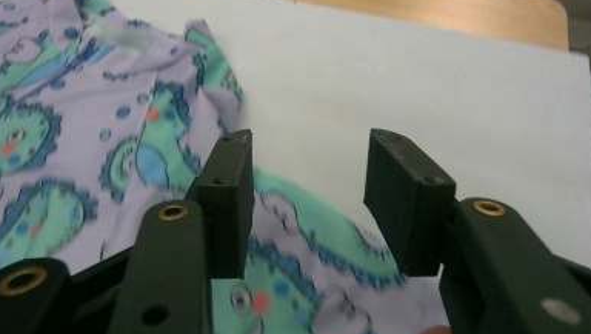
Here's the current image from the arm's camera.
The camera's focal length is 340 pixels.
Could you tell me how far apart pixel (x=223, y=70) and pixel (x=425, y=323) really are? Tell me briefly.
=> Close to 0.168m.
So which is further, pixel (x=236, y=313) or pixel (x=223, y=70)? Tell me briefly.
=> My answer is pixel (x=223, y=70).
Which has the larger depth value, pixel (x=425, y=323) or pixel (x=51, y=10)? Tell me briefly.
=> Pixel (x=51, y=10), by depth.
